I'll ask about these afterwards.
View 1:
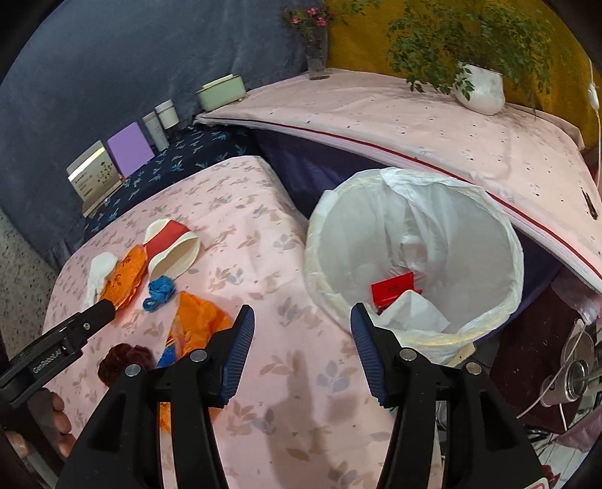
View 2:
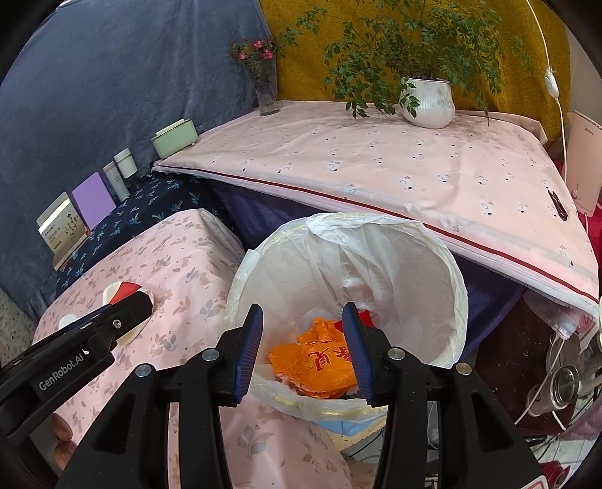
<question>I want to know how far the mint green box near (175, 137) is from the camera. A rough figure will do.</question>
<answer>I'd estimate 76 cm.</answer>
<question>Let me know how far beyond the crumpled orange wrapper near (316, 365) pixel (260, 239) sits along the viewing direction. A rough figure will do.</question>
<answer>Just about 61 cm.</answer>
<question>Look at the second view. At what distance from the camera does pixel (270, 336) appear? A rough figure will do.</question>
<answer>Pixel (270, 336) sits about 29 cm away.</answer>
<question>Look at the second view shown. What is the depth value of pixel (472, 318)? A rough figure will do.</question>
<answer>47 cm.</answer>
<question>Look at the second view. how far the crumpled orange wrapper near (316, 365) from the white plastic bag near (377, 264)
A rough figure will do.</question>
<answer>About 16 cm.</answer>
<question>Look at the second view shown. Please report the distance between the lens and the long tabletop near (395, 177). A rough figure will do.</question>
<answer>The camera is 32 cm from the long tabletop near (395, 177).</answer>
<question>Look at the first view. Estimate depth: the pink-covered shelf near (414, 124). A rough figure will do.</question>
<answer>Roughly 37 cm.</answer>
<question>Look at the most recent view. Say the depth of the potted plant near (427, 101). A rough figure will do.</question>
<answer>It's 42 cm away.</answer>
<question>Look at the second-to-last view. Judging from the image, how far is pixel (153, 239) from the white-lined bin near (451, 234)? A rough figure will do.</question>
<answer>About 44 cm apart.</answer>
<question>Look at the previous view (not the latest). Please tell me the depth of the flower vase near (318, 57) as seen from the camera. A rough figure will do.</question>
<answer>Around 80 cm.</answer>
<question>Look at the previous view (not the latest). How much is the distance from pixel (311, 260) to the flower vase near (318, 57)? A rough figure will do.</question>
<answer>~109 cm</answer>
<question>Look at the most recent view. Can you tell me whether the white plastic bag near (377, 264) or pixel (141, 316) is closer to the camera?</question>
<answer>Should be pixel (141, 316).</answer>
